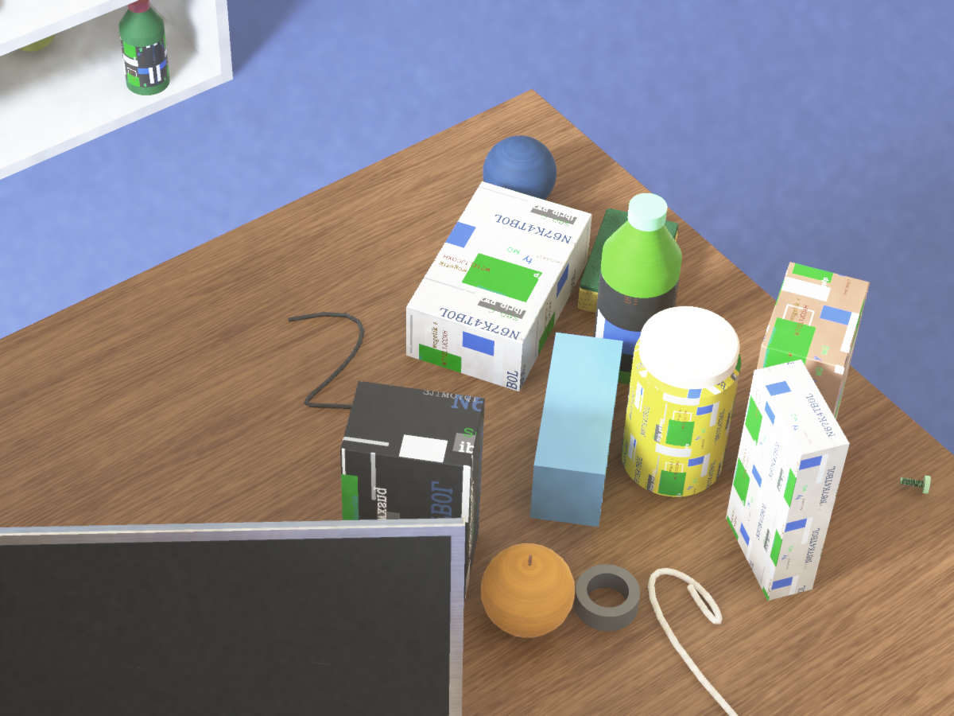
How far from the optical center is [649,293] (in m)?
1.62

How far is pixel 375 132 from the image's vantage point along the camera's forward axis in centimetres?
281.7

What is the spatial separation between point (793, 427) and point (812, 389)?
0.04 metres

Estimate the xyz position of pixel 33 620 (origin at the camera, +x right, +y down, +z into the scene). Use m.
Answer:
(-0.295, 0.174, 1.343)

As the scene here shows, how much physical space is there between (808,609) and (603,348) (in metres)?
0.27

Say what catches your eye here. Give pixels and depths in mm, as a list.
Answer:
- box (785, 478): 1458 mm

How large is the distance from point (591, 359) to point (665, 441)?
104 millimetres

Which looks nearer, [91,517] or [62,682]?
[62,682]

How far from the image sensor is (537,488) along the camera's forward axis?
1.57 m

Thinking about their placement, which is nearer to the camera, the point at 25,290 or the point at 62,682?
the point at 62,682

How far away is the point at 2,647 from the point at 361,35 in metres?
1.75

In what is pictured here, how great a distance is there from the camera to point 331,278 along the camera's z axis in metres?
1.77

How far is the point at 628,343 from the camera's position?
165.9 centimetres

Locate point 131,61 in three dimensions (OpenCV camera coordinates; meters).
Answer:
(-0.477, -0.409, 2.789)

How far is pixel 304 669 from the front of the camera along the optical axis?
138.2 centimetres

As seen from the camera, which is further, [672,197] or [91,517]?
[672,197]

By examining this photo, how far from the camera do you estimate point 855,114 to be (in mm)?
2872

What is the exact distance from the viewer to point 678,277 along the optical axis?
1.63 metres
